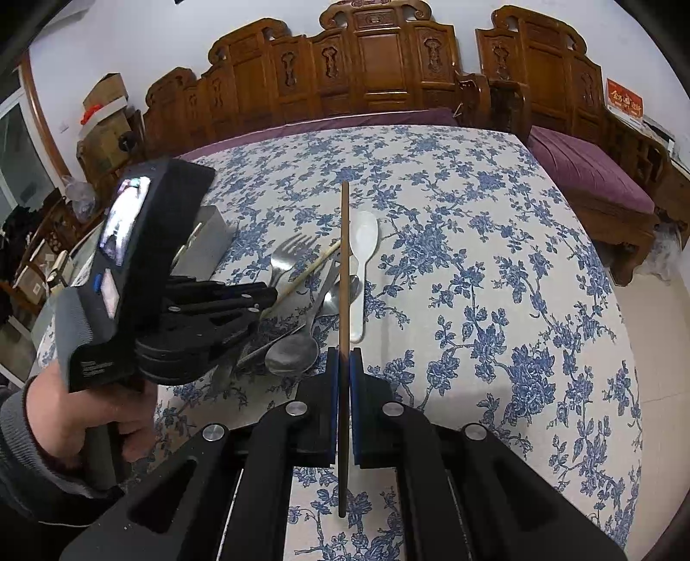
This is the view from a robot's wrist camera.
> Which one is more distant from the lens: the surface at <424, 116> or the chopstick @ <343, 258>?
The surface at <424, 116>
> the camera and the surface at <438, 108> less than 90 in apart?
Yep
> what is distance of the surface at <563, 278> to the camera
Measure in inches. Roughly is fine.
8 in
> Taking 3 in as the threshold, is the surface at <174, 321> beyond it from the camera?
Yep
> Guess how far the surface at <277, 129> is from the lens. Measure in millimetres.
1096 mm
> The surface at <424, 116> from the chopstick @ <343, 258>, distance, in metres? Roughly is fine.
1.07 m
